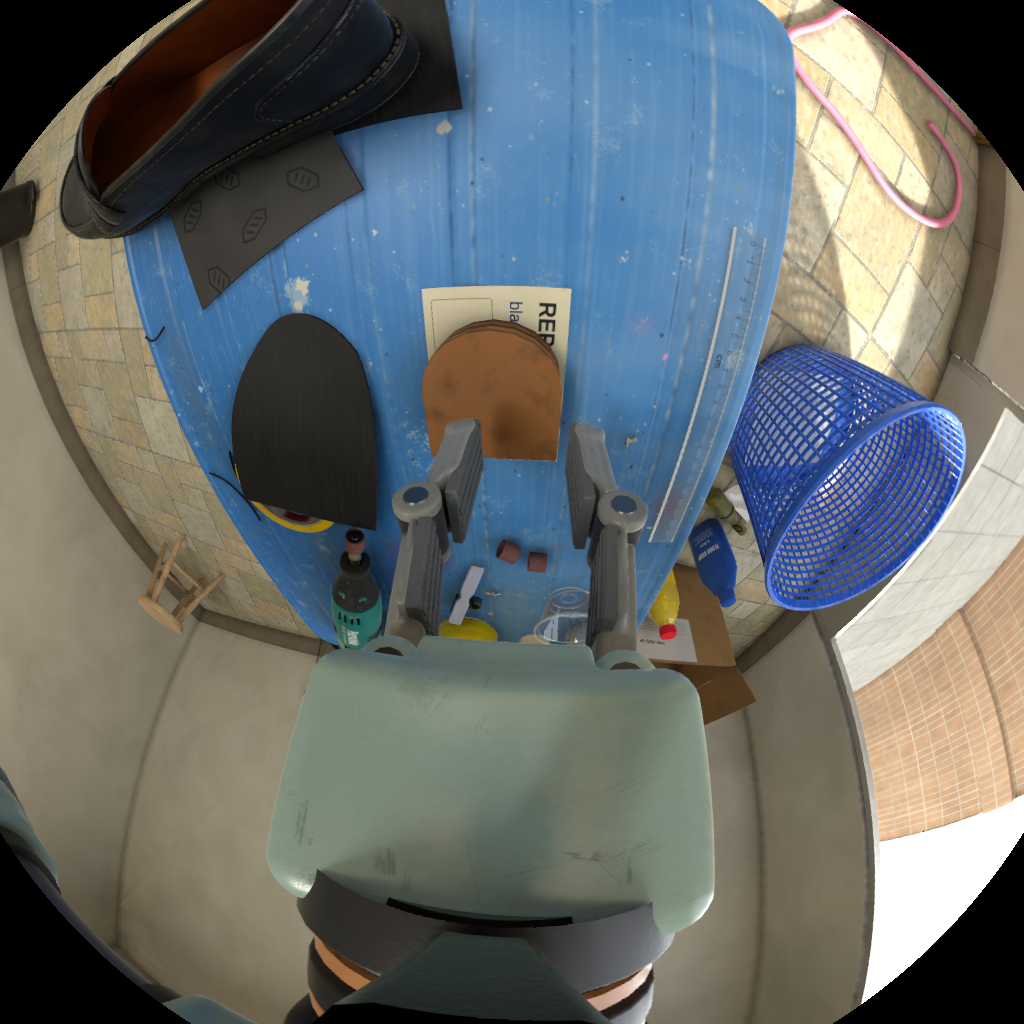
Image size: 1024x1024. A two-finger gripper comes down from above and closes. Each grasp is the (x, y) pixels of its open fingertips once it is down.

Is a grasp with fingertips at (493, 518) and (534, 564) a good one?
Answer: No

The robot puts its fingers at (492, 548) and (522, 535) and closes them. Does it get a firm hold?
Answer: Yes

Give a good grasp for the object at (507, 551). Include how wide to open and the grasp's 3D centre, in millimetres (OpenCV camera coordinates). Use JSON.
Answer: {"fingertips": [[488, 563], [526, 521]], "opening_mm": 56, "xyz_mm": [-4, 23, 263]}

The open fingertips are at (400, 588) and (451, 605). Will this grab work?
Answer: No

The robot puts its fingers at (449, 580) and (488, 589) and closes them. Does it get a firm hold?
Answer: Yes

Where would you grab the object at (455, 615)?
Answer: [[430, 590], [497, 598]]

